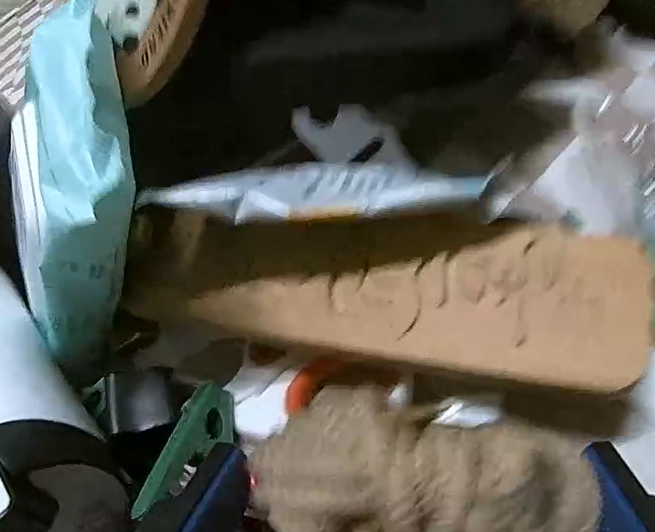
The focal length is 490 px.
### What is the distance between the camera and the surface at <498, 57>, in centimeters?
approx. 15.0 cm

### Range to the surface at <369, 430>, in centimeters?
approx. 9.5 cm

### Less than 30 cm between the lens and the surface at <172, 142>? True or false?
true

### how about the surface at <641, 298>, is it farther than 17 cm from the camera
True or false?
false

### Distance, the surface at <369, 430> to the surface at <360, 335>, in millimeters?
approx. 30 mm

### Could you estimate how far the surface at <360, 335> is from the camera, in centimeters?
approx. 12.0 cm

